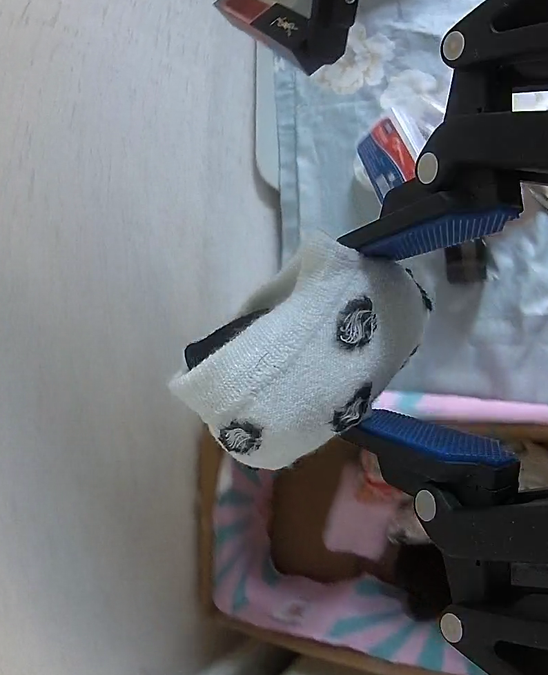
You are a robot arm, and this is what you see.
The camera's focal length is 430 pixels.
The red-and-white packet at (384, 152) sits 34.4 cm from the camera.
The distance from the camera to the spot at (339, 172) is 40.6 cm.
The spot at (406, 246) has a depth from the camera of 9.8 cm.
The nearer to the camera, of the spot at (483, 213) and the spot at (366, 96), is the spot at (483, 213).
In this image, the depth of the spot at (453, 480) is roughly 7.3 cm.
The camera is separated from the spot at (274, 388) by 9.6 cm.
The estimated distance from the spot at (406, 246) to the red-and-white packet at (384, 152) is 29.2 cm.
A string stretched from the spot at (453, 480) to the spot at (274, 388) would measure 4.4 cm.
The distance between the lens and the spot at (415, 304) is 11.3 cm.
